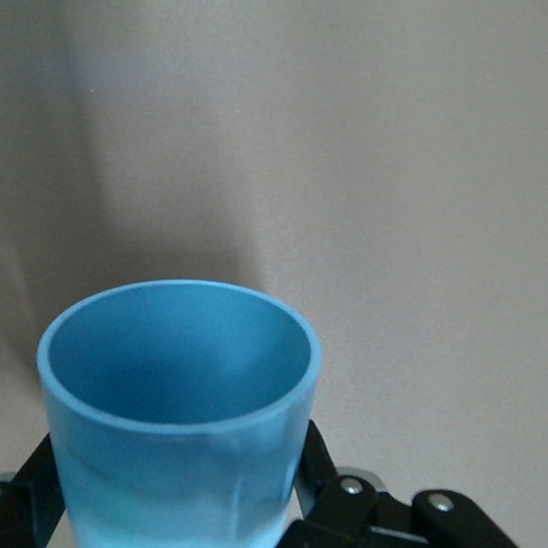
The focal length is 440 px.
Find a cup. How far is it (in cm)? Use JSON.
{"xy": [179, 381], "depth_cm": 16.2}
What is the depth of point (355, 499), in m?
0.104
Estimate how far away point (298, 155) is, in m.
0.179
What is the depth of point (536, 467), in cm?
22.1
